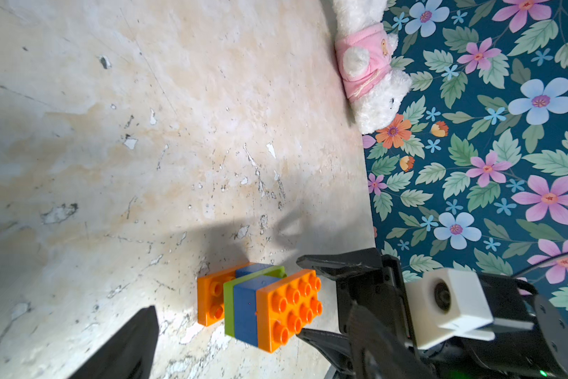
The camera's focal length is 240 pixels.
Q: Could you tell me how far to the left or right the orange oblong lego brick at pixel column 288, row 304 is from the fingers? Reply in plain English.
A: The lateral move that lines the hand up with the orange oblong lego brick at pixel column 288, row 304 is 0.020 metres to the right.
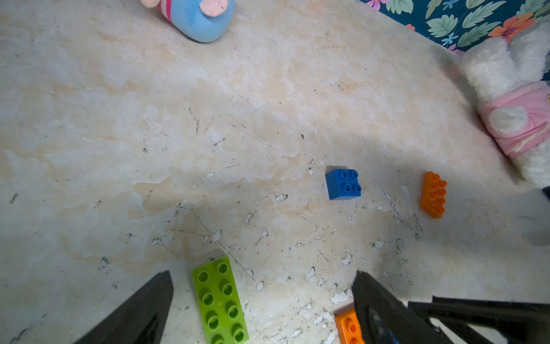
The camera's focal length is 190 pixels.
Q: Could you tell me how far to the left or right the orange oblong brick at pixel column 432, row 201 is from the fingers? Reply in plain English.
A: The lateral move that lines the hand up with the orange oblong brick at pixel column 432, row 201 is 0.245 metres to the right.
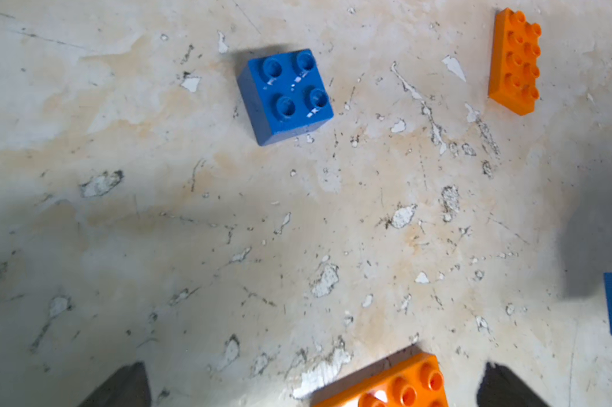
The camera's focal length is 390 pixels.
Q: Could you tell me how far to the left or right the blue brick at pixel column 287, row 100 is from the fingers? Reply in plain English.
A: The lateral move that lines the hand up with the blue brick at pixel column 287, row 100 is 0.014 metres to the left.
